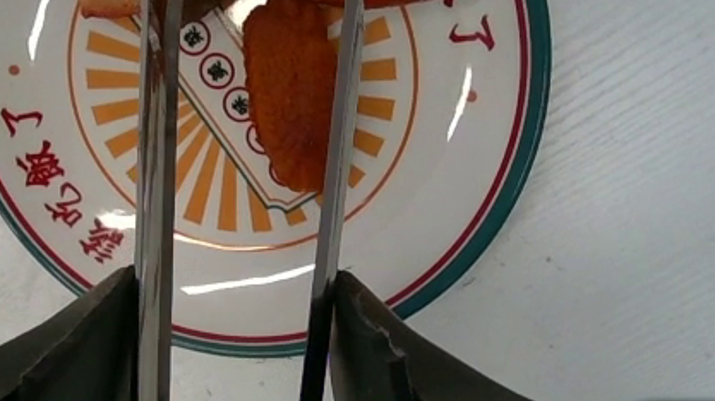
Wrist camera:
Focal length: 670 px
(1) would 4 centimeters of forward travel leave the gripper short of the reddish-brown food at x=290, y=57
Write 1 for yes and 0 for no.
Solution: 1
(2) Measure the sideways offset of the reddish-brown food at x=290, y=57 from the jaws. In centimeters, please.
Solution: Right: 1.4 centimeters.
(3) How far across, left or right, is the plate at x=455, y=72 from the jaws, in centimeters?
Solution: Right: 6.7 centimeters.
